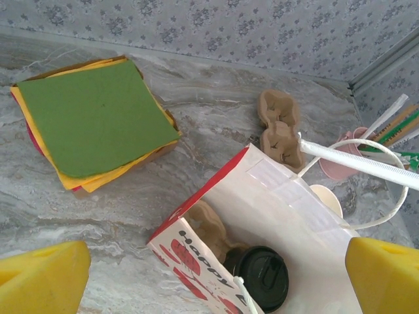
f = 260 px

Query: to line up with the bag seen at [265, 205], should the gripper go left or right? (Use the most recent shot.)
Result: Right
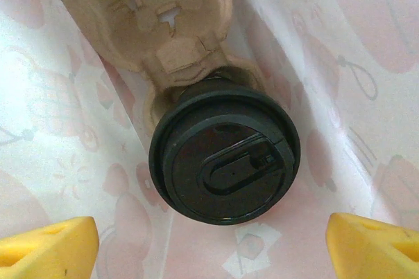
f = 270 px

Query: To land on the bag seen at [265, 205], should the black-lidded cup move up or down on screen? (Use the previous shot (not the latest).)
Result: Up
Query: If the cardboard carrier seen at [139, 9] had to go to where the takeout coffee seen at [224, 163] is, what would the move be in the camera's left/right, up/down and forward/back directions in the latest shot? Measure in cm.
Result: 6 cm to the right; 11 cm down; 7 cm back
